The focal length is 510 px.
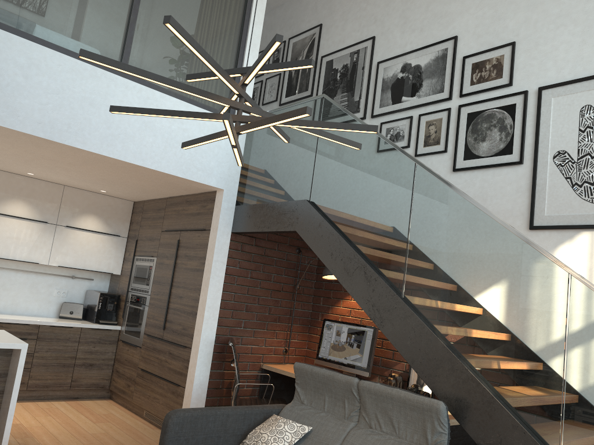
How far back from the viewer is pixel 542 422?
104 inches

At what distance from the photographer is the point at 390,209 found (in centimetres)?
367

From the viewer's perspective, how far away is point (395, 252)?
3558 millimetres

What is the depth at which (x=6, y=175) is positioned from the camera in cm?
563

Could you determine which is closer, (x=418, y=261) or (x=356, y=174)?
(x=418, y=261)

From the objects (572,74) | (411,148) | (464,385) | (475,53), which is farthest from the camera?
(411,148)

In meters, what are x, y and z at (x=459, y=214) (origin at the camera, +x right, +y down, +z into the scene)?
(1.02, -0.05, 3.24)

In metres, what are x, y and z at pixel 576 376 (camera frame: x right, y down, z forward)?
(1.39, 0.77, 2.57)

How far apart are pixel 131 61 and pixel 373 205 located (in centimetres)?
247

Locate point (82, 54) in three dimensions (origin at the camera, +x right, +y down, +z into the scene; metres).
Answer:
(-0.72, -0.56, 1.71)

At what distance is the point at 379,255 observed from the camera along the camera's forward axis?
3661mm

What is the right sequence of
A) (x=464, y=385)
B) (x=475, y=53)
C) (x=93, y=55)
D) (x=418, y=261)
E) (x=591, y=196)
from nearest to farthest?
(x=93, y=55), (x=464, y=385), (x=418, y=261), (x=591, y=196), (x=475, y=53)

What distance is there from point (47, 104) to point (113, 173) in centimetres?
109

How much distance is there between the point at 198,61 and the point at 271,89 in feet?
7.68

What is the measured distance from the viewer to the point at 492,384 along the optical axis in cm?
287

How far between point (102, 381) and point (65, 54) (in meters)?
3.74

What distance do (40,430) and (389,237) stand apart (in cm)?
353

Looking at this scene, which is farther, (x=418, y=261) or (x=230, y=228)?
(x=230, y=228)

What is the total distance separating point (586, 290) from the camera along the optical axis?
2.61 m

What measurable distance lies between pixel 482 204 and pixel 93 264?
449 cm

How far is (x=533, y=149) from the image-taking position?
4.18 meters

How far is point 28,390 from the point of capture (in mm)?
5513

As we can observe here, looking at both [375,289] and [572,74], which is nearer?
[375,289]
